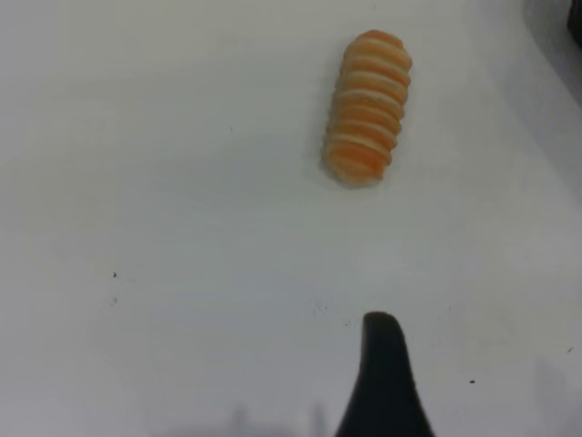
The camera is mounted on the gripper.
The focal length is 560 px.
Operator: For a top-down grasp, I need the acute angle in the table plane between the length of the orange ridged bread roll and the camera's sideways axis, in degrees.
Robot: 77°.
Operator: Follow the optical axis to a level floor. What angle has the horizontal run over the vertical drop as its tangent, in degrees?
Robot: 21°.
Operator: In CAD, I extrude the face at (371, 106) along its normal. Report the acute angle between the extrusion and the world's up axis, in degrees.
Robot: 5°.
